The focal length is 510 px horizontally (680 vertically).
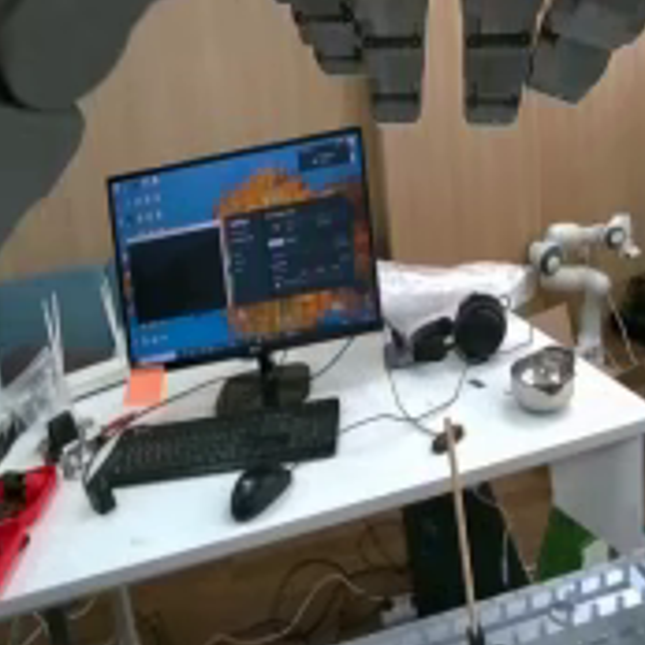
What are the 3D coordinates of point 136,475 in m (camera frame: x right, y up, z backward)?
(-0.327, -0.201, -0.922)

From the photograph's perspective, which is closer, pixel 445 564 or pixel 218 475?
pixel 218 475

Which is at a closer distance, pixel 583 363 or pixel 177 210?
pixel 583 363

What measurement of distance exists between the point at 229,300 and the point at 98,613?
3.914ft

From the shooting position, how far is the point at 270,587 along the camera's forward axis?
1.795 metres

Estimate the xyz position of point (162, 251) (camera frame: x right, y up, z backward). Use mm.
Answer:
(-337, 113, -1086)

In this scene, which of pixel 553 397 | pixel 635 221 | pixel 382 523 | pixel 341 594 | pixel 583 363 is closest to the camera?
pixel 553 397

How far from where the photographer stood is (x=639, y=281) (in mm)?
2848

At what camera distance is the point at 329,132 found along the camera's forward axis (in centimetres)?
104.7

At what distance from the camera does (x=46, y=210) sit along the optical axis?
2.625m

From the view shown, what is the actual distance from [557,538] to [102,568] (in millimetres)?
1123

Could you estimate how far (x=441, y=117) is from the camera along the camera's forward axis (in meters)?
2.516

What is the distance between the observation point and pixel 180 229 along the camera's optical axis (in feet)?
3.540

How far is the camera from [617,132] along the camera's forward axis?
108.06 inches

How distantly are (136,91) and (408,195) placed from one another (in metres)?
1.435

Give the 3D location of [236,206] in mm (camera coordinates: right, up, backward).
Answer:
(-178, 183, -1067)

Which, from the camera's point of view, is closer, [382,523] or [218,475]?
[218,475]

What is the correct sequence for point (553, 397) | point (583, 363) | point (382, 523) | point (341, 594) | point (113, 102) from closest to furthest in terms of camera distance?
point (553, 397), point (583, 363), point (341, 594), point (382, 523), point (113, 102)

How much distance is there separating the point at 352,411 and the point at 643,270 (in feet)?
8.741

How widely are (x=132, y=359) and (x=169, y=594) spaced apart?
1.007m

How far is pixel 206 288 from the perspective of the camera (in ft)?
3.561

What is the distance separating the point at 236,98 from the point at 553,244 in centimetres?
171.0

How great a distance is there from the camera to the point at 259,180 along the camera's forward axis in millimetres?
1060
